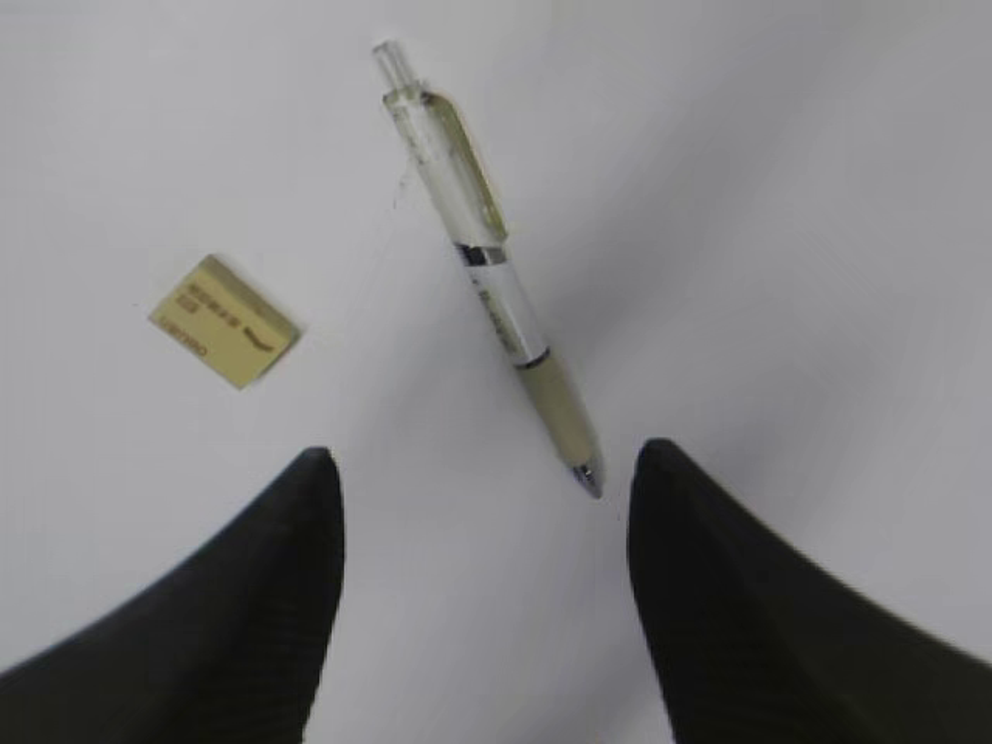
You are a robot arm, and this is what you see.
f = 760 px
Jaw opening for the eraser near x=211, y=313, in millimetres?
I'd say 31 millimetres.
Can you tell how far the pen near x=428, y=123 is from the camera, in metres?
It's 0.193 metres away.
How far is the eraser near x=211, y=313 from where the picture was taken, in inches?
About 8.0 inches.
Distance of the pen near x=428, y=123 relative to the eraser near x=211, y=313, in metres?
Just about 0.076 metres.
